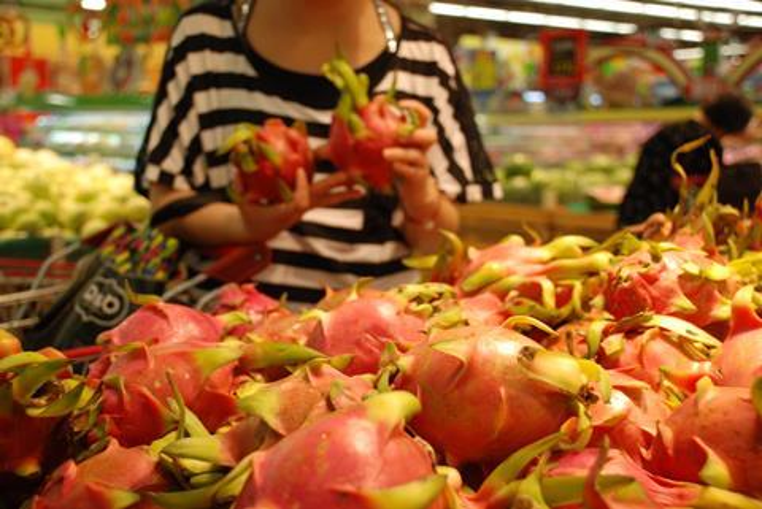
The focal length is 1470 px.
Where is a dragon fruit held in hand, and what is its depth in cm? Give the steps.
Pixel: (365, 126)
Opposite edges: (342, 57), (383, 189)
Size in the image = sqrt((383 - 342)**2 + (189 - 57)**2) = 138 px
Real size ~ 13.0 cm
Distance from the camera = focal length * real size / size in the image = 1470 * 13.0 / 138 = 138.5 cm
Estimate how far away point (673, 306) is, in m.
1.011
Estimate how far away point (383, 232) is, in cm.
160.4
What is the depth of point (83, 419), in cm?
94.7
